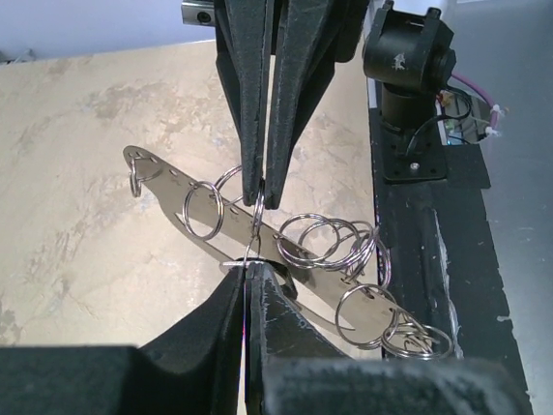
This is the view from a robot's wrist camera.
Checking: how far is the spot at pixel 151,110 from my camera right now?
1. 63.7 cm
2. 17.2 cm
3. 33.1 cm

1

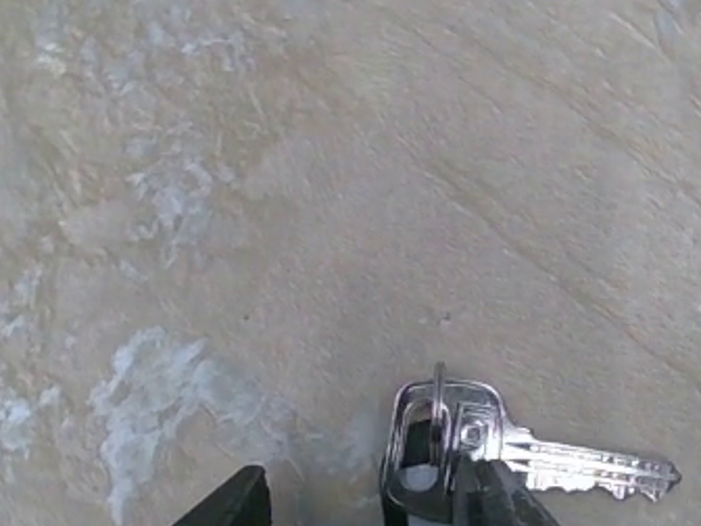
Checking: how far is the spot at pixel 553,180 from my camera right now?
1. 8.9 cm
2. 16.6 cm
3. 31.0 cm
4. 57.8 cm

2

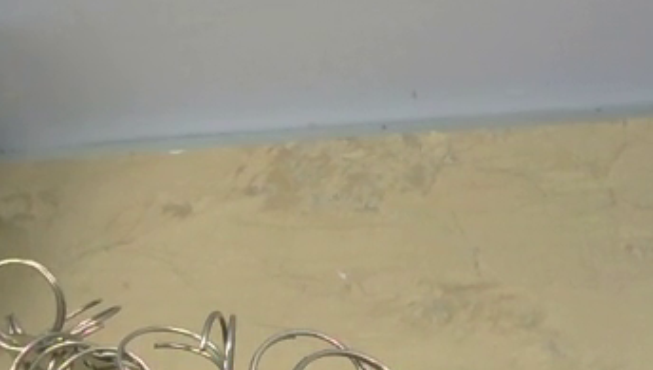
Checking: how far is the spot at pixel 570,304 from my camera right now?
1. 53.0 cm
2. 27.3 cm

1

